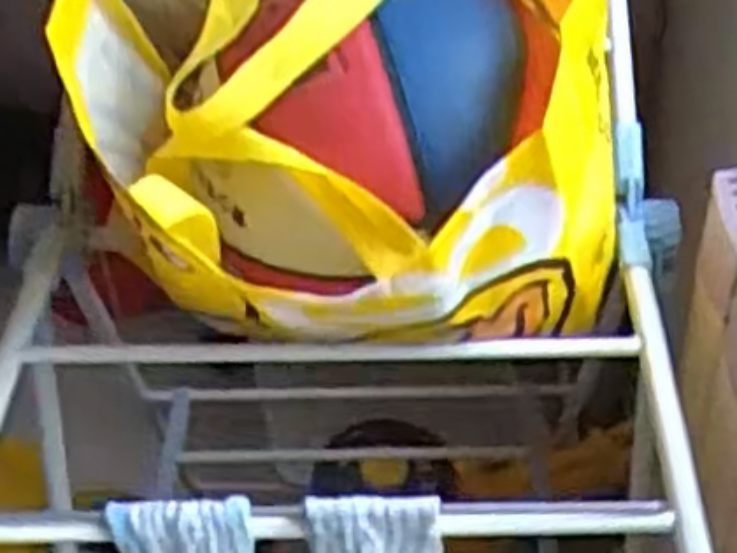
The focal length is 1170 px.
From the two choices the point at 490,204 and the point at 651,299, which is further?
the point at 651,299

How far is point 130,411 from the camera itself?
1.056 m

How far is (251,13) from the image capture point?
581 mm

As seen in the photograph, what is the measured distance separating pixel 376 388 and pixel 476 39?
19.73 inches

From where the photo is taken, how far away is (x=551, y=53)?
0.560 meters

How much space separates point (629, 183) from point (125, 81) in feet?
1.039

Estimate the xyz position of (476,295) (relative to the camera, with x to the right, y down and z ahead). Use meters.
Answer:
(0.054, 0.010, 0.583)

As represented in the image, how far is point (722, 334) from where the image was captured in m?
0.667

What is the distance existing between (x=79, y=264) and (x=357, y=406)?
0.331 metres

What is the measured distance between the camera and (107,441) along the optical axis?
106.9cm

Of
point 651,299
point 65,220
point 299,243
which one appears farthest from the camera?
point 65,220

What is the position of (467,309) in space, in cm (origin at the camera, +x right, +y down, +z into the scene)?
(5.0, 1.7, 59.1)

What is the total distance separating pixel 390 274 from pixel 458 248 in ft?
0.121

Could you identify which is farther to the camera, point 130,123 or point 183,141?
point 130,123

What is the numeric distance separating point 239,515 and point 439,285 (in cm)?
14.4

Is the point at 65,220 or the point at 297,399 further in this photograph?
the point at 297,399

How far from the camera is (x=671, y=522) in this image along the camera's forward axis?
0.561 metres

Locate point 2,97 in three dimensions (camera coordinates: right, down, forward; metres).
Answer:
(-0.455, -0.224, 1.489)

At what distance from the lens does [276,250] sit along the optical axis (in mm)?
607

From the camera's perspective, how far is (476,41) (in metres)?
0.592

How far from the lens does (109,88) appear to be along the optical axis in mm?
631

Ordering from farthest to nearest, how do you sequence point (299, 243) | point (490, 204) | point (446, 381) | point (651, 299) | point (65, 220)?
point (446, 381) → point (65, 220) → point (651, 299) → point (299, 243) → point (490, 204)

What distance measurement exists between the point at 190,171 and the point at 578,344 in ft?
0.755
